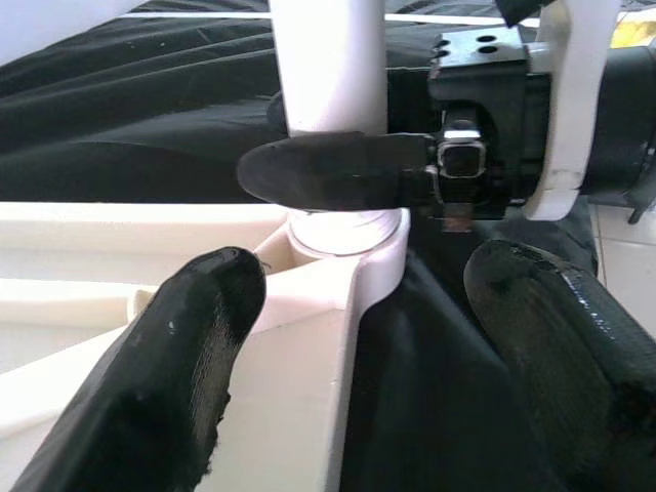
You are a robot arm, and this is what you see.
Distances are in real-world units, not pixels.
Measure the straight-line distance from point x=338, y=273 to point x=599, y=107. Roughly is fine.

approximately 0.10 metres

How far away does point x=167, y=289 sit from the point where this was shot? Roughly is fine.

approximately 0.07 metres

Estimate depth: point x=249, y=322. Roughly is fine.

approximately 0.09 metres

